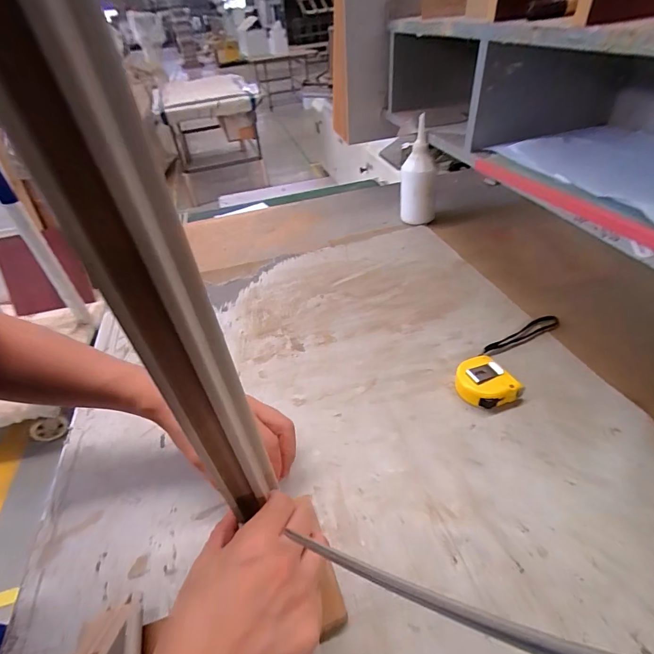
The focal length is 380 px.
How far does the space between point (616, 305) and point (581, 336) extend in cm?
8.9

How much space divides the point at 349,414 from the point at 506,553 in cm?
19.7

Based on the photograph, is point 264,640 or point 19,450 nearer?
point 264,640

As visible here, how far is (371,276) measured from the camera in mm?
666

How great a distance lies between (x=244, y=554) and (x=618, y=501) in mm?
337

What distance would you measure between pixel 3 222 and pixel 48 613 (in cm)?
249.2

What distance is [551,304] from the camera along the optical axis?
1.929 ft

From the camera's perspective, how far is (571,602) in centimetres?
29.2

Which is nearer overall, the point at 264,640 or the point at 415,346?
the point at 264,640

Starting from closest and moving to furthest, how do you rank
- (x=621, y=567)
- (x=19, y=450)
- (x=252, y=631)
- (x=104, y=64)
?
1. (x=104, y=64)
2. (x=252, y=631)
3. (x=621, y=567)
4. (x=19, y=450)

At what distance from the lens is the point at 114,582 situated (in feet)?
1.089

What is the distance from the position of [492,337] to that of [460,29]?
458mm

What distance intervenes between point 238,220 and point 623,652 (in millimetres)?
937

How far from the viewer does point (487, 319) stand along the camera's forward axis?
1.764 feet

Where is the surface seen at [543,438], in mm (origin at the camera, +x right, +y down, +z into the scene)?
(229, 117, 400)

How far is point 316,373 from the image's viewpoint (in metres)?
0.495

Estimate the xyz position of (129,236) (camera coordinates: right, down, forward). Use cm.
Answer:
(-7.4, -3.4, 14.2)

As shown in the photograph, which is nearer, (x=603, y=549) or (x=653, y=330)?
(x=603, y=549)

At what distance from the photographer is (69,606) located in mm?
322

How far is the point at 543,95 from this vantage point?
0.600 meters

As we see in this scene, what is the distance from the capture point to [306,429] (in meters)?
0.431

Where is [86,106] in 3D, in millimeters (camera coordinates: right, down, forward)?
(-75, -69, 118)

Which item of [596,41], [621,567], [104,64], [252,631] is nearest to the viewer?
[104,64]
